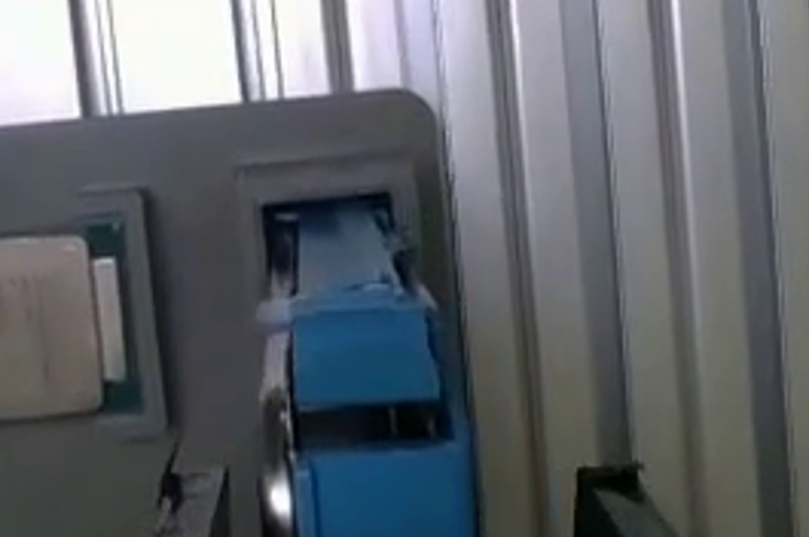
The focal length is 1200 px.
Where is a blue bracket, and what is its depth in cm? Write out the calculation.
Location: (386, 483)
Endpoints: (297, 438), (467, 428)
Apparent size = √((467 − 297)² + (438 − 428)²) = 170 px
Physical size ≈ 2.1 cm
Distance from the camera = focal length × physical size ÷ apparent size = 1200 × 2.1 ÷ 170 = 14.8 cm
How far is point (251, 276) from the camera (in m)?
0.29
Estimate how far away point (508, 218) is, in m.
0.30
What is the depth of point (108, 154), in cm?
28.7
